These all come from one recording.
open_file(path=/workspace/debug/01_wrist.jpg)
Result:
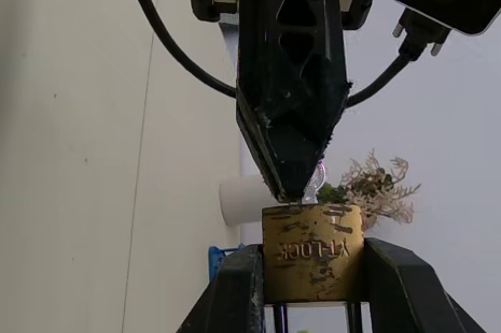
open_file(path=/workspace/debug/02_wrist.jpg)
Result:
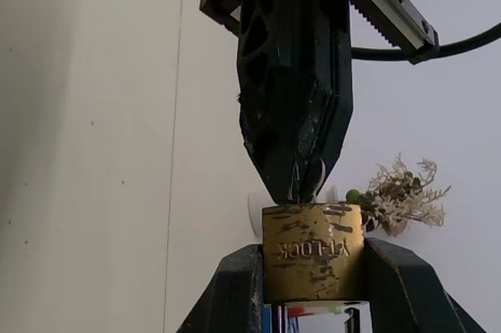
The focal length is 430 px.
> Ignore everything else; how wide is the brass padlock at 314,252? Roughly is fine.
23 mm
